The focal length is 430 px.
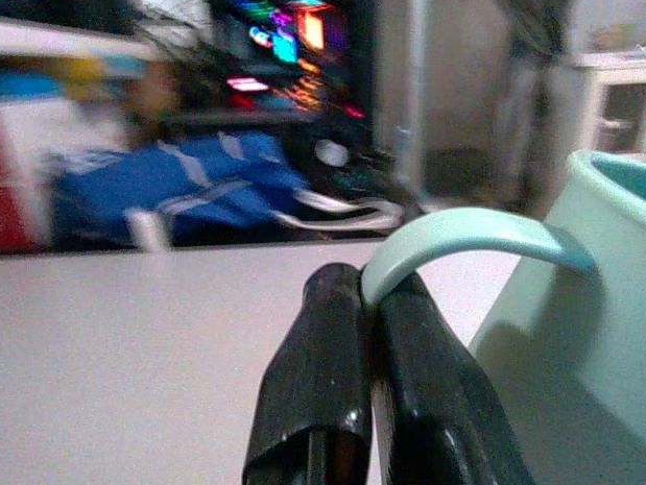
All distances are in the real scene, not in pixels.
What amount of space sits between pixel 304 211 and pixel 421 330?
0.61 metres

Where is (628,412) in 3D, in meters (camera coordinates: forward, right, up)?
(0.077, 0.056, -0.031)

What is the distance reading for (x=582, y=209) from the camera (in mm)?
83

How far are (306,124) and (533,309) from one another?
0.82 metres

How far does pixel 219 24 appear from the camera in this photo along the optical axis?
1.06 meters

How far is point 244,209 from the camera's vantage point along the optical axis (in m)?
0.63

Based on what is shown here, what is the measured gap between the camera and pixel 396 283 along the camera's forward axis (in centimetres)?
8.0

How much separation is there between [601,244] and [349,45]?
3.410 feet

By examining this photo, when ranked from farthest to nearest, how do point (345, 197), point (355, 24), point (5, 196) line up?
point (355, 24), point (345, 197), point (5, 196)

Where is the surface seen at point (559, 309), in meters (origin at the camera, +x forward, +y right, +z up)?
(0.088, 0.050, -0.014)

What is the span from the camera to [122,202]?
0.57 metres

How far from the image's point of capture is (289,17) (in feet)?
3.42

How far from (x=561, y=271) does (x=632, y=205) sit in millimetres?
20

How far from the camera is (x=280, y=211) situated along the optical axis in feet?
2.15

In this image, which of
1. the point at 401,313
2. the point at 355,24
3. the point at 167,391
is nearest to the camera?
the point at 401,313

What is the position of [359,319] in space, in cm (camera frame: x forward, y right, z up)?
(7.2, 0.6, -1.3)

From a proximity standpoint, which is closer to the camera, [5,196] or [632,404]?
[632,404]

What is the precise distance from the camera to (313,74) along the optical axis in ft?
3.58

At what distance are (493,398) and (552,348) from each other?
0.03 m

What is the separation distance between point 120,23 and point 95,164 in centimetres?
53.3

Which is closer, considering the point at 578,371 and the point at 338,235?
the point at 578,371

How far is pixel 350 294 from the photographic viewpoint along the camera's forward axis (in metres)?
0.08

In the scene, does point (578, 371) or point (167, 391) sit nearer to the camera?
point (578, 371)
